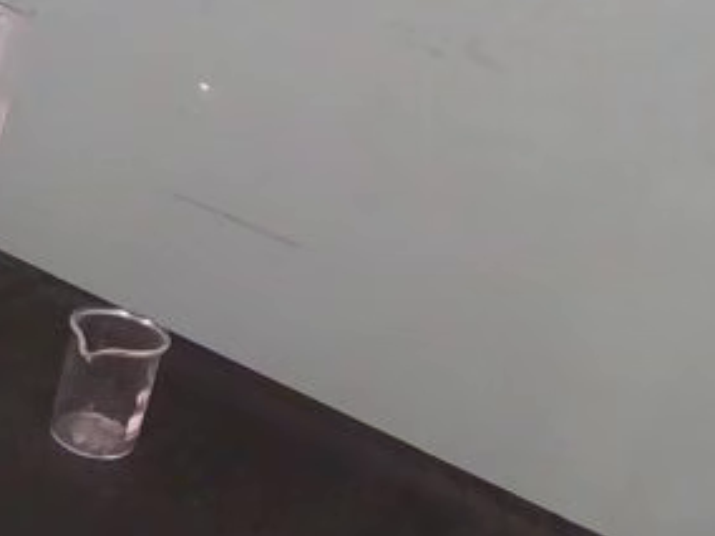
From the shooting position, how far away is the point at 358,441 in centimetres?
46.6

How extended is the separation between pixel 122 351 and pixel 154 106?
45.6 cm

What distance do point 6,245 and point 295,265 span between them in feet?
0.885

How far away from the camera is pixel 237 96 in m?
0.765

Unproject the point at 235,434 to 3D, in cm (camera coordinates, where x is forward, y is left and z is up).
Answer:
(43.6, 5.5, -7.4)

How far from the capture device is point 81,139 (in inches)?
31.93

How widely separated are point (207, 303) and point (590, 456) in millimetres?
327

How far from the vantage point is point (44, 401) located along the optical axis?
1.337ft

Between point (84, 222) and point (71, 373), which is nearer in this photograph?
point (71, 373)

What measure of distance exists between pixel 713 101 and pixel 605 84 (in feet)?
0.230

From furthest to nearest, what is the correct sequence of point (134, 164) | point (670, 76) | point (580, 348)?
point (134, 164), point (580, 348), point (670, 76)

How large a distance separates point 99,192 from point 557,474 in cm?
43.3

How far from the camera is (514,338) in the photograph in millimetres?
748

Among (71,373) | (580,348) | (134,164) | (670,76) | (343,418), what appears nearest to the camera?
(71,373)

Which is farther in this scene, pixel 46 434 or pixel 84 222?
pixel 84 222

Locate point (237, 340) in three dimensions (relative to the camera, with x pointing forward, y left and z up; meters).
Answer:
(0.815, 0.099, -0.061)

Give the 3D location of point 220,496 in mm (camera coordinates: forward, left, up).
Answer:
(390, 55, -92)

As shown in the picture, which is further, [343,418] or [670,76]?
[670,76]

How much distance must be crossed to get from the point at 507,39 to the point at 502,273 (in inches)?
6.46

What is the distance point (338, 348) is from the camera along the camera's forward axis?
79.2 centimetres

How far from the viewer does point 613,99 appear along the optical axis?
2.271 feet

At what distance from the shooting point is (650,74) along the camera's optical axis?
682 mm

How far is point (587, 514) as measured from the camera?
0.765 meters
